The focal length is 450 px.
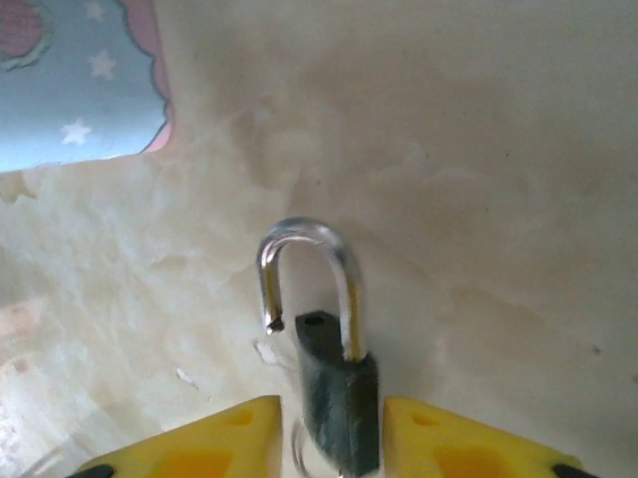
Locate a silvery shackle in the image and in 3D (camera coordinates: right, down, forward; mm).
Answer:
[303,230], at (-4, -2, 106)

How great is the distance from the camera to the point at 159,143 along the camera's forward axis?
135 mm

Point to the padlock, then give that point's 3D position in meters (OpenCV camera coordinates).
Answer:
[343,399], at (0.005, 0.034, 0.095)

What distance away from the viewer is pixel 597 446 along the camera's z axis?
86 mm

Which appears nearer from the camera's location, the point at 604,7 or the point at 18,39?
the point at 604,7

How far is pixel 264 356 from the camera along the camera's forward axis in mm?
138

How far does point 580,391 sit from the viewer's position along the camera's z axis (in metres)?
0.085

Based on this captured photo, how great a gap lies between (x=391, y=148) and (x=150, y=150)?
0.259 feet

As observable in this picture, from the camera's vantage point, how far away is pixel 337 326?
10.9 cm

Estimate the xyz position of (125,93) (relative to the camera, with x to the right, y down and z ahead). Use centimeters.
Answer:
(-5.0, -3.8, 11.8)

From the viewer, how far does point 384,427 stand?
0.090 meters

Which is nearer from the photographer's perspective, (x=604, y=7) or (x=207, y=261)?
(x=604, y=7)

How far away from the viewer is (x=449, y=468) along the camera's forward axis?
0.070 meters

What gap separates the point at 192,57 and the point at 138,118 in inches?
0.87

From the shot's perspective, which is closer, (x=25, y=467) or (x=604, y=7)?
(x=604, y=7)

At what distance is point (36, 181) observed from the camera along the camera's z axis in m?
0.195

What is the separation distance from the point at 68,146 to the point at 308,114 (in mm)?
61

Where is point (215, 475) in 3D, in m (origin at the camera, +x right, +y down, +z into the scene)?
(-0.017, 0.038, 0.071)

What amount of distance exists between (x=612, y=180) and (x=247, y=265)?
93mm
